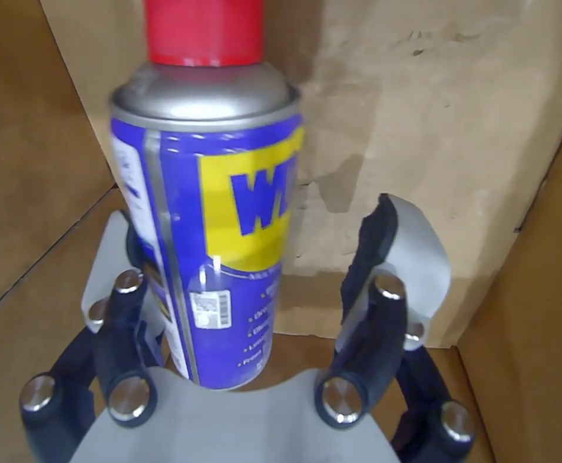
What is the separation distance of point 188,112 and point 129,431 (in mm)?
65

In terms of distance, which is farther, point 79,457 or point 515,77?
point 515,77

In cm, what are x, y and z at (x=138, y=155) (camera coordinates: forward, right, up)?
(6.1, -3.4, 1.7)

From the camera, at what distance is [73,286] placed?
12.6 centimetres

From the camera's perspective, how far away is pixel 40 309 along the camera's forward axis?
10.9 centimetres

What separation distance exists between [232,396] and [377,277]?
0.155ft

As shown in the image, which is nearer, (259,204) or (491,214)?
(259,204)

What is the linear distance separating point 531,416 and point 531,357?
0.028 m

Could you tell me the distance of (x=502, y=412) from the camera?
167 mm

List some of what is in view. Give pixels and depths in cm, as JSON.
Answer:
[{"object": "box wall", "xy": [412, 53], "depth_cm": 10.2}]

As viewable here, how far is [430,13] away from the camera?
0.093 m

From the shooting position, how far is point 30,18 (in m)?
0.092

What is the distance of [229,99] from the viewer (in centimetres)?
6.0

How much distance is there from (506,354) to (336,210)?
12.6 centimetres

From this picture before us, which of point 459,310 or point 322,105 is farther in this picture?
point 459,310

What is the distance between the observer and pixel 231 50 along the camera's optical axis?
61mm

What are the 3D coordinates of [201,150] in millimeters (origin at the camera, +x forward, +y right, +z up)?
(60, -18, 18)

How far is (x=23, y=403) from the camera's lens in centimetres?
5.9
